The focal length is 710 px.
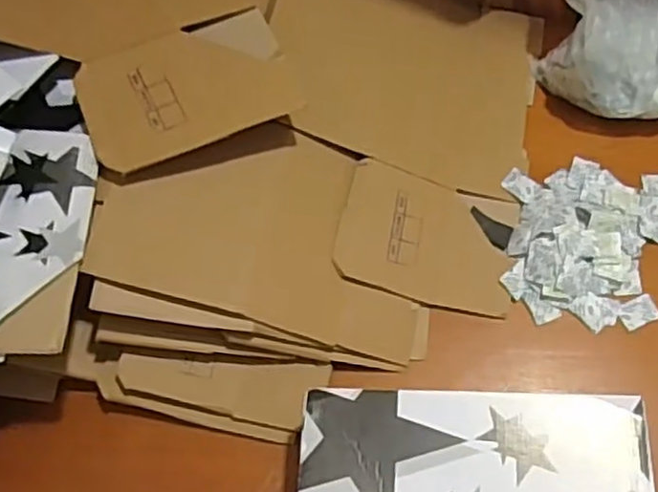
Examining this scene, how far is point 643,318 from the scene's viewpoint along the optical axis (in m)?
0.691

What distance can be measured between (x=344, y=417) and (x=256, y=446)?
141 millimetres

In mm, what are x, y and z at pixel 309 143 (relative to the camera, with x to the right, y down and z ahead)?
(-17, -103, 742)

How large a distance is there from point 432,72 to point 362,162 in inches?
6.36

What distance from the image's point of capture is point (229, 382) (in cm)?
69.8

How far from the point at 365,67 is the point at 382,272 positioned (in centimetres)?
24.2

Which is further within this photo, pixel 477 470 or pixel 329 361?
pixel 329 361

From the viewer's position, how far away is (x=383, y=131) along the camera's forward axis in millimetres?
780

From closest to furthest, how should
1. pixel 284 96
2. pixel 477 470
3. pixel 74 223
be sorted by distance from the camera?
pixel 477 470, pixel 74 223, pixel 284 96

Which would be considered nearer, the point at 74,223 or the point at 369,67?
the point at 74,223

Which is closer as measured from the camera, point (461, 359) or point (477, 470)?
point (477, 470)

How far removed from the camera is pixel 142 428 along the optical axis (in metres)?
0.712

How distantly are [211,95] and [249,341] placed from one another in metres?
0.236

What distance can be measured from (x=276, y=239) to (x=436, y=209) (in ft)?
0.575

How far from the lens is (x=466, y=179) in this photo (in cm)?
77.5

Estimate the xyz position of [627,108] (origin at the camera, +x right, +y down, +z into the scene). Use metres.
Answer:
(0.334, -0.155, 0.771)

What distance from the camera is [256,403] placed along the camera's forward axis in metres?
0.692

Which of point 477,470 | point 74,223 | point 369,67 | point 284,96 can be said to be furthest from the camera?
point 369,67

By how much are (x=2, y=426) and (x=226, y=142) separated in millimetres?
341

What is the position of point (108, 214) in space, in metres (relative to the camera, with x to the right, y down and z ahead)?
(-0.189, -0.026, 0.663)

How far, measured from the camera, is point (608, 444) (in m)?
0.550

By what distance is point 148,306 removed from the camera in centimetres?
65.6

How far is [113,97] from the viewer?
2.311ft
